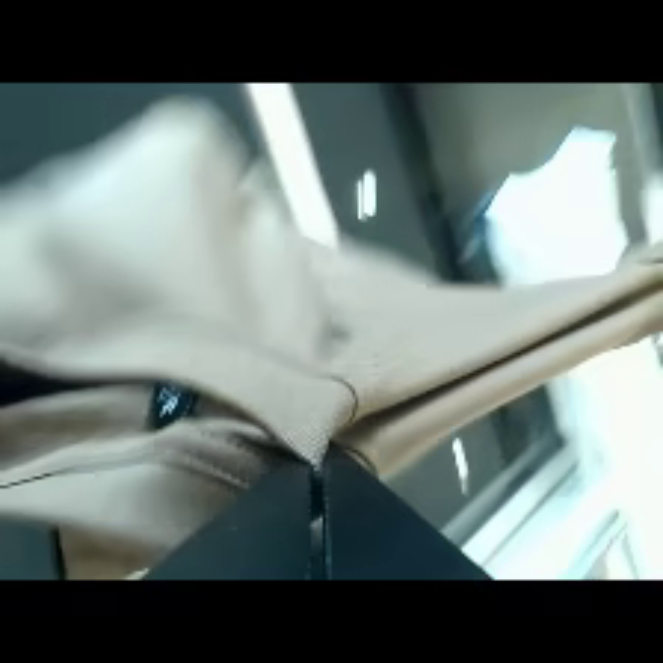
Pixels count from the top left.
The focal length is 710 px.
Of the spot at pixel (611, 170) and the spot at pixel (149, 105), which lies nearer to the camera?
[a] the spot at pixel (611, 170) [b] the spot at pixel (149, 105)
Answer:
b
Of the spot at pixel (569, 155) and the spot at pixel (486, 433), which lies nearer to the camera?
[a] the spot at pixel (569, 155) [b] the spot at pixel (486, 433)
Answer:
b
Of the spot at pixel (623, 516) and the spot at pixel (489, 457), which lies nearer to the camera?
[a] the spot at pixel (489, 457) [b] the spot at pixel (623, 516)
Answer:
a
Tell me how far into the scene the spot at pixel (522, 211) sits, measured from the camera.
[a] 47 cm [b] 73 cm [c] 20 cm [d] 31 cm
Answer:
b
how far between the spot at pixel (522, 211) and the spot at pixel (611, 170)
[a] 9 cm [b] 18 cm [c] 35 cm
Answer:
b
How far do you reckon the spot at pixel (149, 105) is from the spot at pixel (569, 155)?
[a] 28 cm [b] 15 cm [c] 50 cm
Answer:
c
